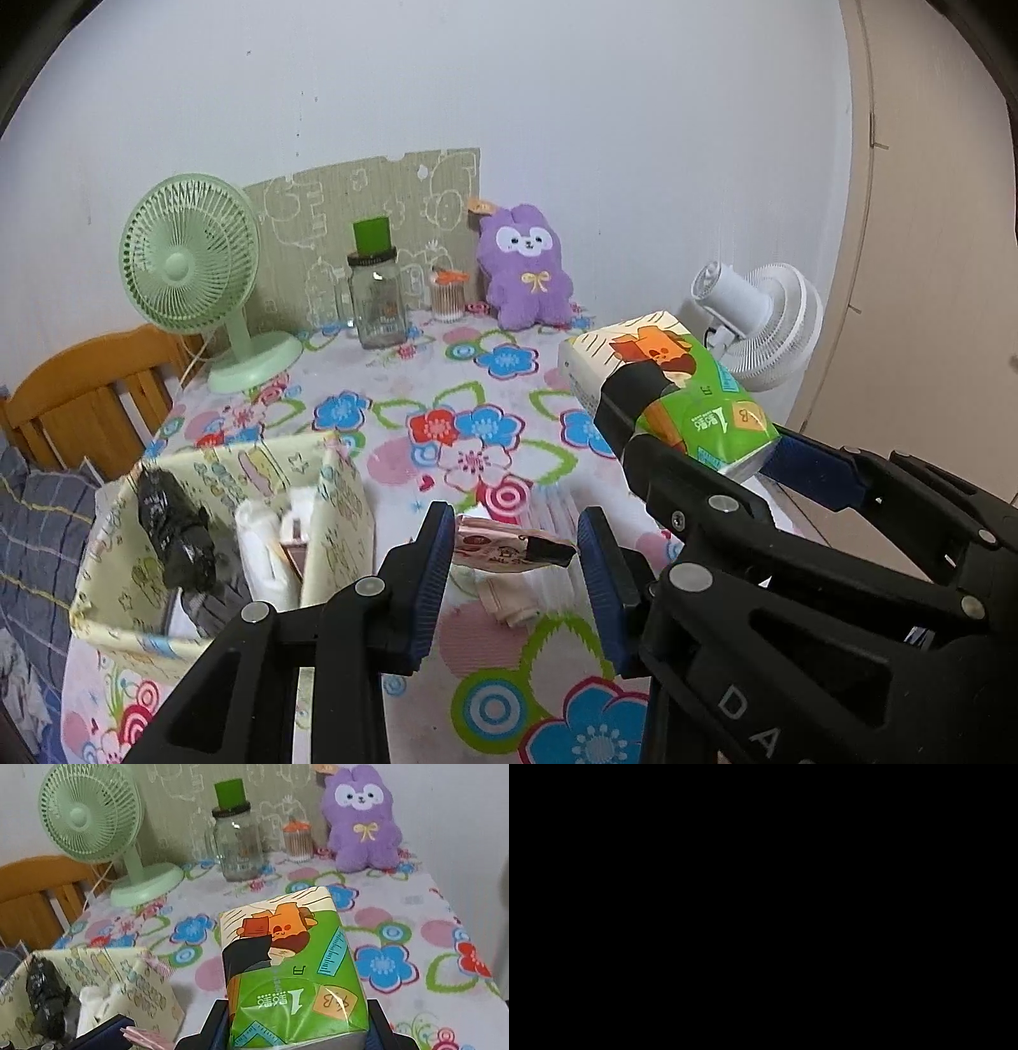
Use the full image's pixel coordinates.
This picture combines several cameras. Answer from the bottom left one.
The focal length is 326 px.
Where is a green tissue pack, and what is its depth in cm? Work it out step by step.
Pixel: (291, 977)
Edge pixels: (228, 999), (355, 966)
Size in pixels = √((355 - 228)² + (999 - 966)²) = 131 px
Physical size ≈ 4.7 cm
Depth = focal length · physical size / size in pixels = 326 · 4.7 / 131 = 11.7 cm
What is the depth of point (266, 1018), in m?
0.107
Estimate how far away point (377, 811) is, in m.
0.553
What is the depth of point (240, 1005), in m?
0.110
